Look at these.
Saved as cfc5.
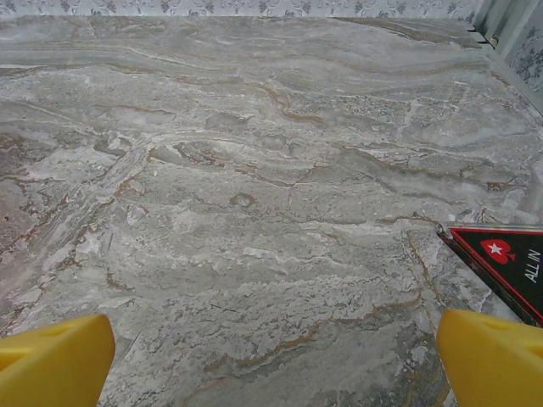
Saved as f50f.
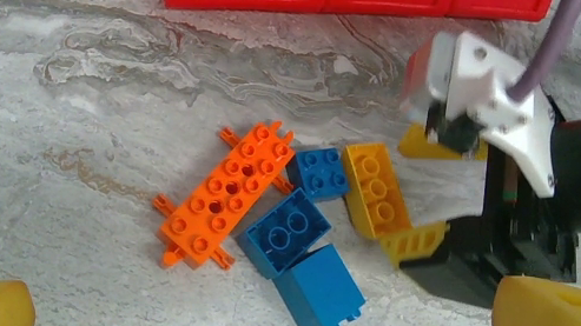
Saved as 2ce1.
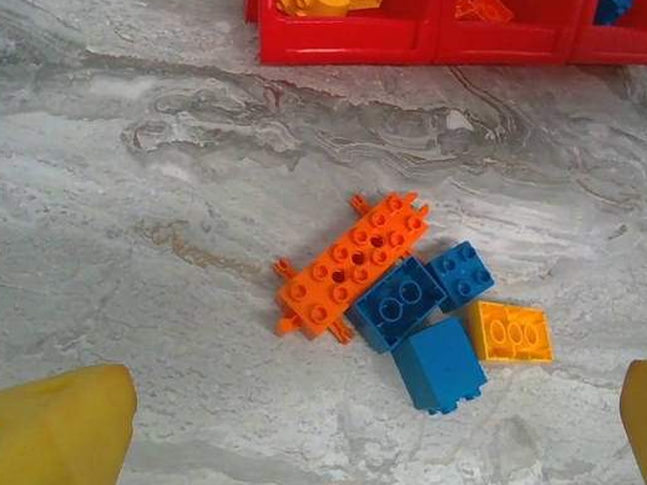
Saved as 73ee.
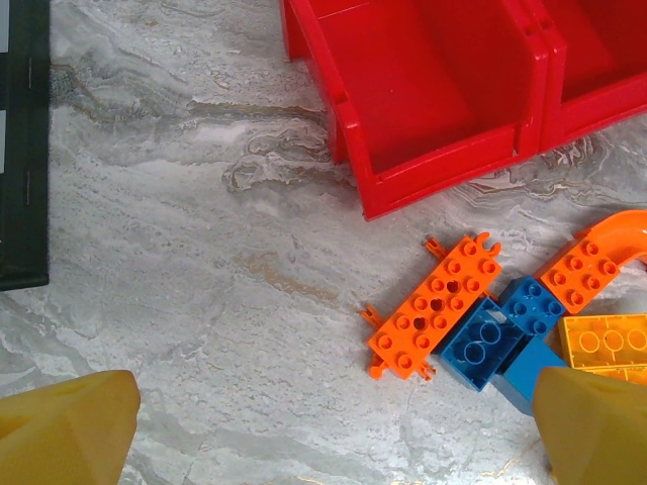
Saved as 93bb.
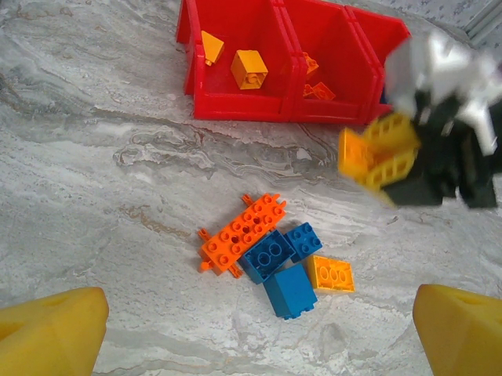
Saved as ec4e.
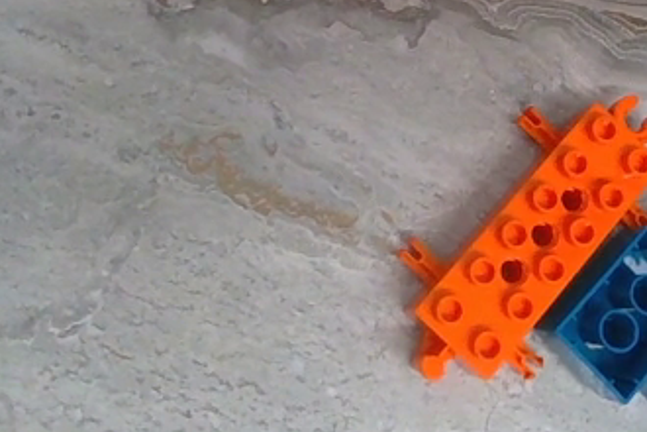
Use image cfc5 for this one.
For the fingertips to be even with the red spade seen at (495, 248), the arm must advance 8 cm.
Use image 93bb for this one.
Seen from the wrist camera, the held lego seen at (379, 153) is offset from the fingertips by 11 cm to the right.
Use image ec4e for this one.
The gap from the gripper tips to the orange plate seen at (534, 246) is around 17 cm.
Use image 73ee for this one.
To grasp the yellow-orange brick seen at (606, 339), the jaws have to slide right.
